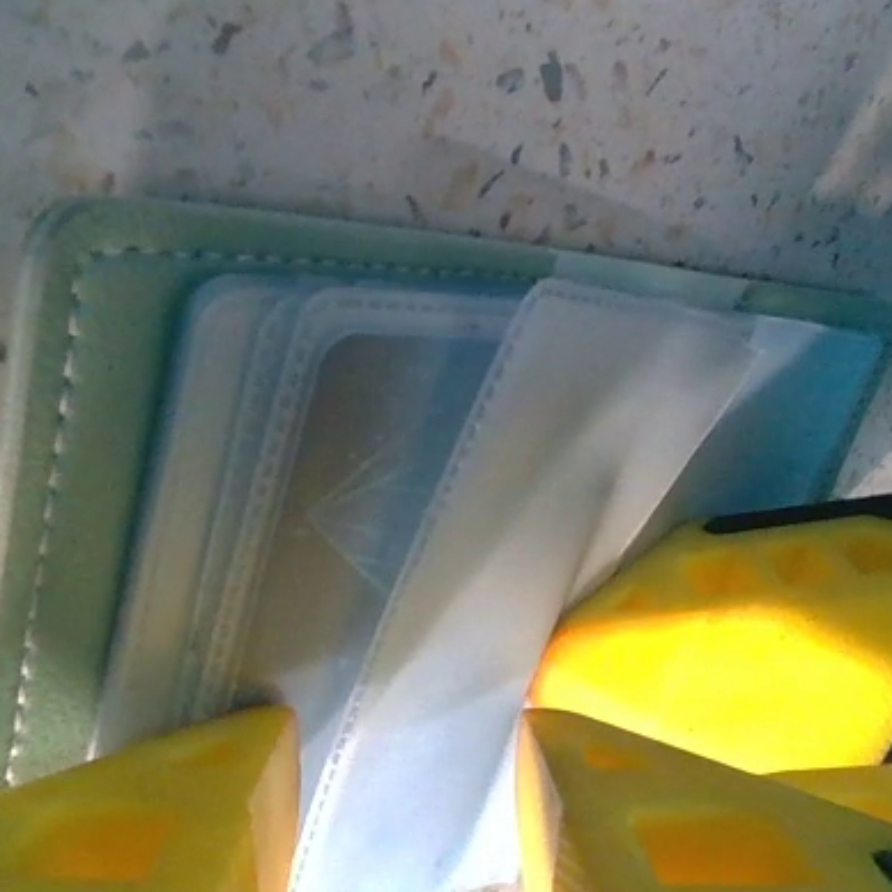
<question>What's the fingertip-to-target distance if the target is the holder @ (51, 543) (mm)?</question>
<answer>around 43 millimeters</answer>
